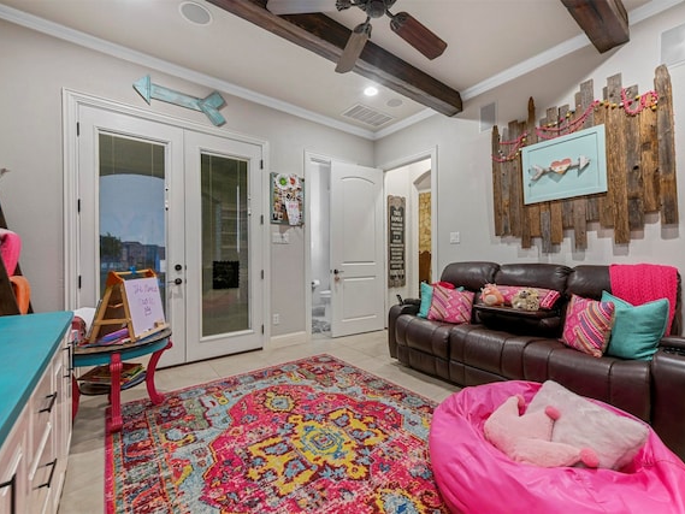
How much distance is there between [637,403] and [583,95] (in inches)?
94.9

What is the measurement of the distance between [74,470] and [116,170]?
92.4 inches

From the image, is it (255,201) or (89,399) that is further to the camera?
(255,201)

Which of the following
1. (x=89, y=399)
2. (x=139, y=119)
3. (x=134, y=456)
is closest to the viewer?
(x=134, y=456)

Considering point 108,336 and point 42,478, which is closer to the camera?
point 42,478

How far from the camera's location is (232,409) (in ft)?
7.56

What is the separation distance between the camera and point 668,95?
2305 millimetres

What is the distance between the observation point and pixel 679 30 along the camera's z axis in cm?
227

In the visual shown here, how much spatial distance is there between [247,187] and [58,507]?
2.95 m

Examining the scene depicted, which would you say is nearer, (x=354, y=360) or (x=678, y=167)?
(x=678, y=167)

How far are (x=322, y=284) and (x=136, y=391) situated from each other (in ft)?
12.2

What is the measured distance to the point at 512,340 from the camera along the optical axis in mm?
2358

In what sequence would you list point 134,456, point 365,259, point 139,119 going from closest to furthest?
point 134,456 → point 139,119 → point 365,259

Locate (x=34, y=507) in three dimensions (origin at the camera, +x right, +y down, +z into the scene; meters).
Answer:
(-0.91, 0.74, 0.97)

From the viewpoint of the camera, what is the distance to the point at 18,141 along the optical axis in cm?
250

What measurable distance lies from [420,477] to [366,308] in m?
3.01

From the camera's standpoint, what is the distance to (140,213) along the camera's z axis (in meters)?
3.06

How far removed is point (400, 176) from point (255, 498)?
15.6ft

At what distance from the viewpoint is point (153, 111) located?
310 centimetres

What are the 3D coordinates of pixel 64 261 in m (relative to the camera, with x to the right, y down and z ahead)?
(-2.26, 0.04, 2.67)

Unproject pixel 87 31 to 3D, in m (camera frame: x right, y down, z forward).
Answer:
(-2.09, -1.85, 2.69)

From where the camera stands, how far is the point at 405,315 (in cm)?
310

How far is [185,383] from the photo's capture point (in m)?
2.80
